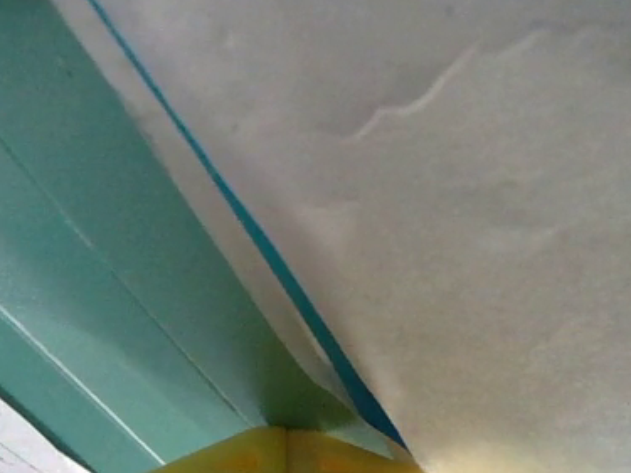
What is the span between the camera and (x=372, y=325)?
0.216 feet

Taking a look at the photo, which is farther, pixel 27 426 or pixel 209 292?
pixel 27 426

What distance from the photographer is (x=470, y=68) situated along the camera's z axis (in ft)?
0.13

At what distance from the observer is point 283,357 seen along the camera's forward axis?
79mm

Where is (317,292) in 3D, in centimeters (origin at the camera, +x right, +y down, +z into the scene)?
(0.0, 0.5, 6.5)

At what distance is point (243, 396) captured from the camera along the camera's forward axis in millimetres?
91

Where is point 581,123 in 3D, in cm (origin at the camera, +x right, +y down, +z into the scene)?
(1.6, -0.7, 4.1)

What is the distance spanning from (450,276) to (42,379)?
82 millimetres

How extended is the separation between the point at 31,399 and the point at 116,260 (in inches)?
2.46

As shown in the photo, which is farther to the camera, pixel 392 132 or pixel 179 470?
pixel 179 470

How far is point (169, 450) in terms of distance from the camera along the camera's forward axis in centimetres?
11.8

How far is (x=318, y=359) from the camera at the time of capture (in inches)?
3.00

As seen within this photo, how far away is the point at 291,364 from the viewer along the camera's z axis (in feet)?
0.26

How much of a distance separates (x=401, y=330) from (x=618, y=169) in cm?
2.8

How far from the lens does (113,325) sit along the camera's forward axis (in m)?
0.09

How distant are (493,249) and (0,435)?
0.429ft

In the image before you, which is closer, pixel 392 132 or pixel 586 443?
pixel 392 132

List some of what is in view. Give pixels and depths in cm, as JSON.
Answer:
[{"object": "white sheet", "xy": [507, 120], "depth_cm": 4.2}, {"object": "teal folder", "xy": [34, 273], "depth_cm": 8.3}]
